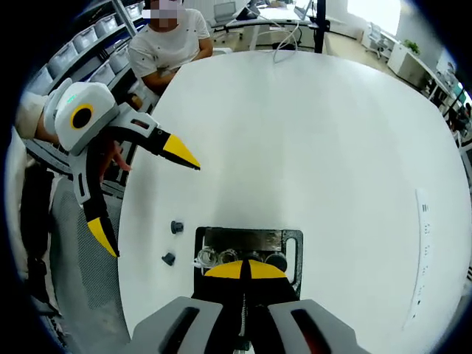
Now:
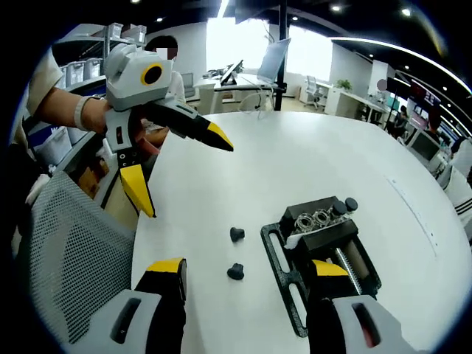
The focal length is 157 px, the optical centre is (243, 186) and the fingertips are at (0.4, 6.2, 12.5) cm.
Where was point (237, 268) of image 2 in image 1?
[169, 257]
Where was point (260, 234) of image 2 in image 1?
[195, 233]
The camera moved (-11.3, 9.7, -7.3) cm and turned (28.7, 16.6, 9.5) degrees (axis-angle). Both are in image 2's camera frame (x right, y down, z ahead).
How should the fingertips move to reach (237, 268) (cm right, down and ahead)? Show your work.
In image 1: (169, 257)
Lens distortion: too large to triangulate
Estimated depth ≈ 15.0 cm
Right of the camera ≈ -0.6 cm
Down from the camera ≈ 8.6 cm
From the fingertips = (right, down, depth) - fingertips = (-0.6, 8.6, 15.0) - (0.4, 6.2, 12.5) = (-1.0, 2.4, 2.5) cm
Between the fingers? no
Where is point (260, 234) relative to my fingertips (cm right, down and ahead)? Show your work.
In image 1: (195, 233)
Lens distortion: small
Without the rotation = (195, 233) rotated by (-28.7, -16.6, -9.5) degrees = (126, 387)
Parallax in y = 387 - 234 = 153 px
Pixels from centre = 387 - 186 = 201 px
Depth = (focal length * move down - pixels from centre * move ahead) / parallax = (157 * 9.7 - 201 * (-7.3)) / 153 = (1522.9 - (-1467.3)) / 153 = 2990.2 / 153 = 19.5 cm
Right of the camera ≈ 2.3 cm
Down from the camera ≈ 6.2 cm
From the fingertips = (right, down, depth) - fingertips = (2.3, 6.2, 19.5) - (0.4, 6.2, 12.5) = (1.9, 0.0, 7.0) cm
Between the fingers? no
